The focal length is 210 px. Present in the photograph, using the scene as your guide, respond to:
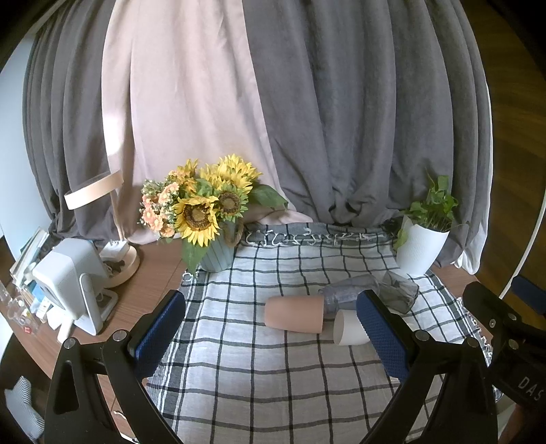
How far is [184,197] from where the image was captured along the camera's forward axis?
35.5cm

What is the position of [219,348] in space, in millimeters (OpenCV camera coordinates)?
(-95, 217, 337)

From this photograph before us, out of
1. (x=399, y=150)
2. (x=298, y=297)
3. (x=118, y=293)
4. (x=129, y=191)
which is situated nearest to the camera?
(x=298, y=297)

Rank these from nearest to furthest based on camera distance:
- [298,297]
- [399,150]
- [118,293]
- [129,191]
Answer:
[298,297]
[118,293]
[399,150]
[129,191]

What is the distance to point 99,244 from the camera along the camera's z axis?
0.622 m

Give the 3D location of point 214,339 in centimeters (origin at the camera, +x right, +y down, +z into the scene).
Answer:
(-10.7, 20.6, 35.3)

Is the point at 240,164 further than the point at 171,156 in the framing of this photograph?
No

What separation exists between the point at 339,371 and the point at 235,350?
0.621ft

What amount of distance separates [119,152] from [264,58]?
1.640 feet

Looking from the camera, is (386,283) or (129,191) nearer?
(386,283)

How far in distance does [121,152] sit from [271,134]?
464mm

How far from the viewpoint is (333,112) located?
1.420ft

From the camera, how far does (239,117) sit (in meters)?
0.450

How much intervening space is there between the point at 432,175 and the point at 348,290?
407mm

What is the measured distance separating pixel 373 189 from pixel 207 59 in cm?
54.8

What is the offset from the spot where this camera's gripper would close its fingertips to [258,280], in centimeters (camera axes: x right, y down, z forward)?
(-3.0, 8.4, 36.6)

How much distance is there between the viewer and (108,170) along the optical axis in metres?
0.564

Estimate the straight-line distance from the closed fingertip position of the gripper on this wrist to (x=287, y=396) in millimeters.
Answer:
264

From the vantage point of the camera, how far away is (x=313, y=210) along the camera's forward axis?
2.164ft

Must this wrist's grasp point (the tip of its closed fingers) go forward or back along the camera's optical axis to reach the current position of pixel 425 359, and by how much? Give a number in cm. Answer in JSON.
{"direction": "back", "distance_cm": 8.2}

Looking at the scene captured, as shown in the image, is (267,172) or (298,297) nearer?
(298,297)

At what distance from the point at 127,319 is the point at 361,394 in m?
0.507

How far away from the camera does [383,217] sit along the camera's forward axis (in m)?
0.617

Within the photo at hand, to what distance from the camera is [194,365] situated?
0.992ft

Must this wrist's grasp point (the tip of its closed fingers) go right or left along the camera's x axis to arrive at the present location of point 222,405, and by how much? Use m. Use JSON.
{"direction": "left", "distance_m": 0.077}

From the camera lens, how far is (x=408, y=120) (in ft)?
1.380

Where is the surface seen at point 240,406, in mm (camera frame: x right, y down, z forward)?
(-48, 277, 243)
